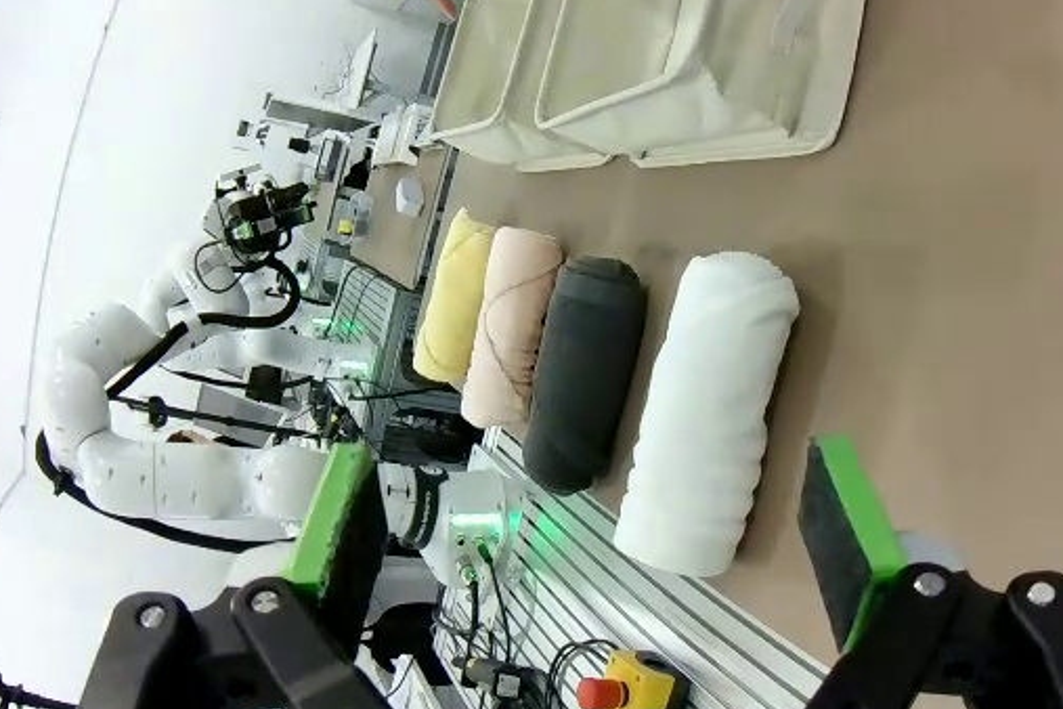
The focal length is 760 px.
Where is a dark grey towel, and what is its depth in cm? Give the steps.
Pixel: (598, 303)
Endpoints: (559, 491), (608, 259)
Size in the image = √((608 − 559)² + (491 − 259)²) = 237 px
Real size ≈ 20.7 cm
Distance from the camera = focal length × real size ÷ size in the image = 760 × 20.7 ÷ 237 = 66.4 cm
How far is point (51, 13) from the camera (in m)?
3.862
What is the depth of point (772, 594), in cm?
46.2
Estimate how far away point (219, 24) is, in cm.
445.6
